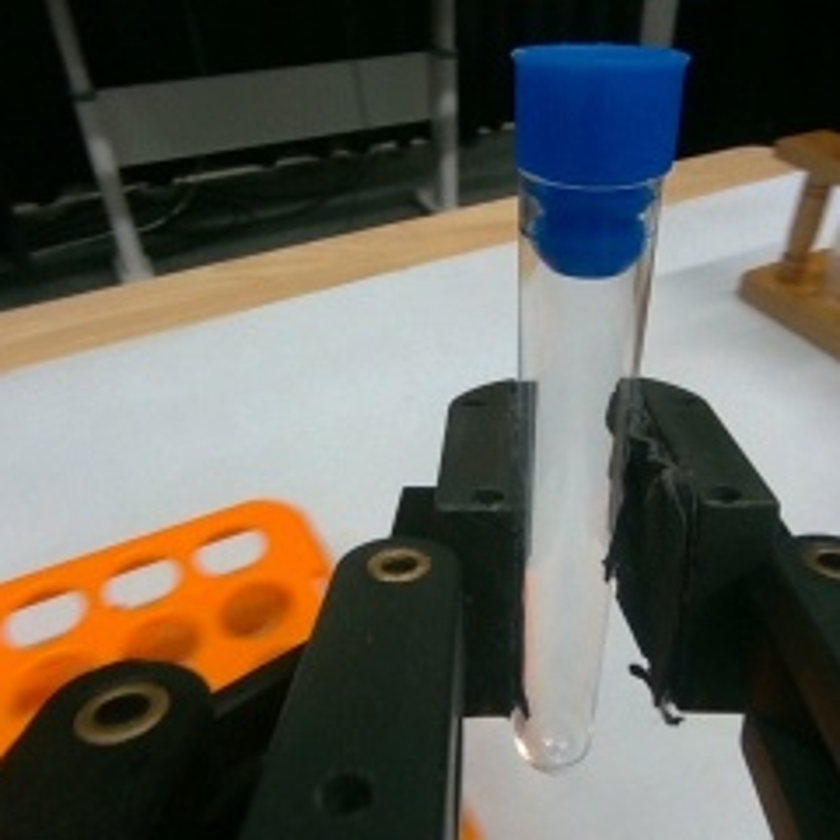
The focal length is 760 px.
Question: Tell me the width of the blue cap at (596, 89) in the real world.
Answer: 13 millimetres

